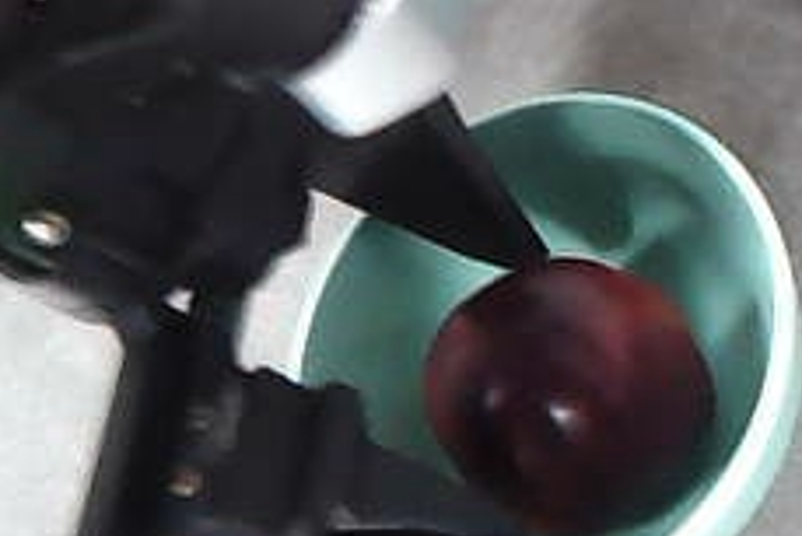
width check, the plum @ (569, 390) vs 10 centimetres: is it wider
no

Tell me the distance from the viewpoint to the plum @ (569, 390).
32.6 centimetres

